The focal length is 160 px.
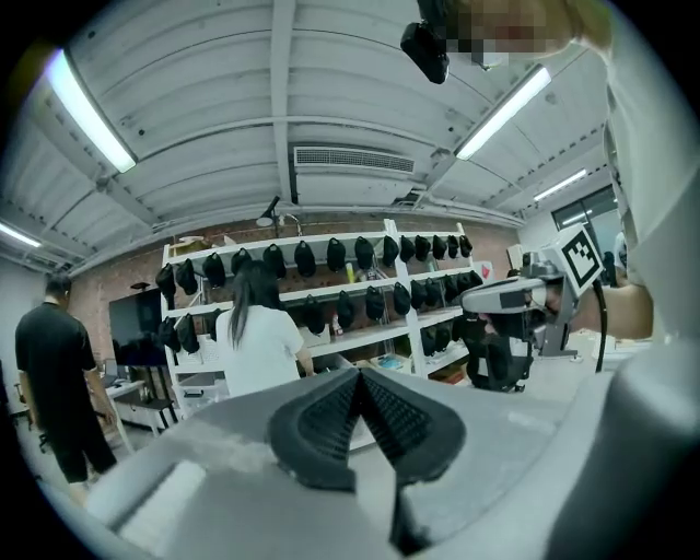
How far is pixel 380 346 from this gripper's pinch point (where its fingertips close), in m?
1.87

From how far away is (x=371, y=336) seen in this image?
1212mm

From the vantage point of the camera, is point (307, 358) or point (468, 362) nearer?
point (307, 358)

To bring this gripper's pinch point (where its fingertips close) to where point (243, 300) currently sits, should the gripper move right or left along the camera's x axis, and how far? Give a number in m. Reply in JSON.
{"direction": "left", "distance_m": 0.469}

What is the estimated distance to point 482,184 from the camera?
209.0cm

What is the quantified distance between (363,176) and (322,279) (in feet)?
3.92

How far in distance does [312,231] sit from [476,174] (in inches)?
100.93

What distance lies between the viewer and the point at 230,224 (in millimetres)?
1656

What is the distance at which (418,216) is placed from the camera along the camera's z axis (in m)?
2.34

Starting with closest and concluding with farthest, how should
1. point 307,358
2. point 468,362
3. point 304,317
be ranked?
point 307,358 < point 304,317 < point 468,362

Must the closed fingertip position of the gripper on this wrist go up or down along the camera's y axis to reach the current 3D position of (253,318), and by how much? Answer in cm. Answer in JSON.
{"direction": "down", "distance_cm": 8.5}

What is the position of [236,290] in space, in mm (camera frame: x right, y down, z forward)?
(-516, 24, 640)

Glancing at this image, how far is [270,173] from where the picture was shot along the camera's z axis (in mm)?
1521

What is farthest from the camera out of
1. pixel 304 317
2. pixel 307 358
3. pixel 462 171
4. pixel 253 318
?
pixel 462 171

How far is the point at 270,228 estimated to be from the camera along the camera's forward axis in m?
1.77

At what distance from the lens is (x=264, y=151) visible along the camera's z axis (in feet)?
4.05

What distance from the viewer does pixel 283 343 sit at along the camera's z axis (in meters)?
0.66

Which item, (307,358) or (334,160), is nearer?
(307,358)

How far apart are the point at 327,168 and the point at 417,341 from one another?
1.79 m

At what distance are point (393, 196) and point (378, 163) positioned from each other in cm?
53.8

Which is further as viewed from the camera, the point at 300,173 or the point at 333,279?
the point at 333,279

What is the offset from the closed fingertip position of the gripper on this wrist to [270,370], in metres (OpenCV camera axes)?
(-0.352, 0.301, 0.489)

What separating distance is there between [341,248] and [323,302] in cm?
71.3

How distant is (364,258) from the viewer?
1234 millimetres

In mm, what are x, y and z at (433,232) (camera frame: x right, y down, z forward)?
(818, -540, 1546)

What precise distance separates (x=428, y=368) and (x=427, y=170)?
235.1 cm

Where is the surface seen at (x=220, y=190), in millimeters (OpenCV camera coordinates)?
(-1596, -1132, 1497)
